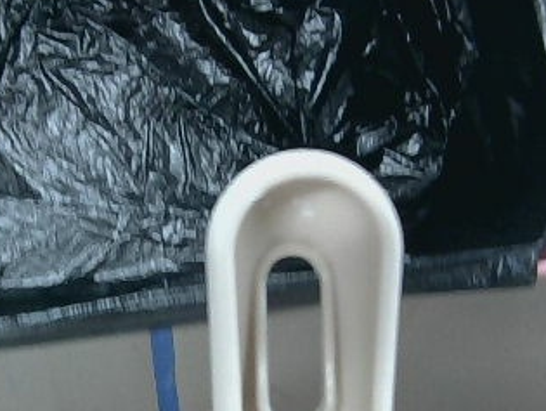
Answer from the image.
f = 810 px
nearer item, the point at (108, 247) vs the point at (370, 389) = point at (370, 389)
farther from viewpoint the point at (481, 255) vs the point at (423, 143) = point at (423, 143)
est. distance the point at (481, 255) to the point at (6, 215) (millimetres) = 213
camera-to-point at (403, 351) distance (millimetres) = 388
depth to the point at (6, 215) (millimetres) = 370
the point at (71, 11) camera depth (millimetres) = 372
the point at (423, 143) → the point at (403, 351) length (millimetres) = 99
